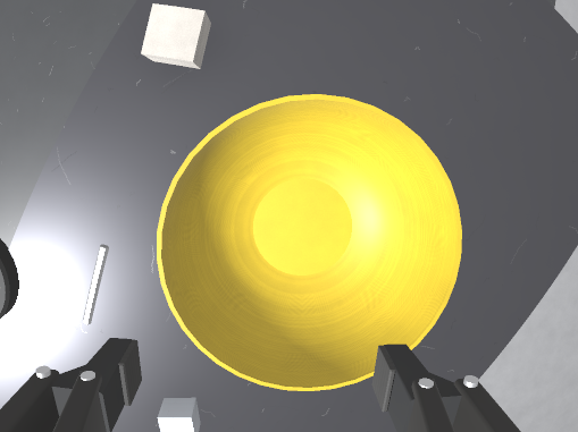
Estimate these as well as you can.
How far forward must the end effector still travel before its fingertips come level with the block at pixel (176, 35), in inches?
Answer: 6.2 inches
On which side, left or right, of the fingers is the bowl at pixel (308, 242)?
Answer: right
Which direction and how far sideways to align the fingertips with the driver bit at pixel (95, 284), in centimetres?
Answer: 13.4 centimetres left
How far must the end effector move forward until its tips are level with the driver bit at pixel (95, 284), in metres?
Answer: 0.184 metres
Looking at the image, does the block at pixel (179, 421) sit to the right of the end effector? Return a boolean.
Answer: false
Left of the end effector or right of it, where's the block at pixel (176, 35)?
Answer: left
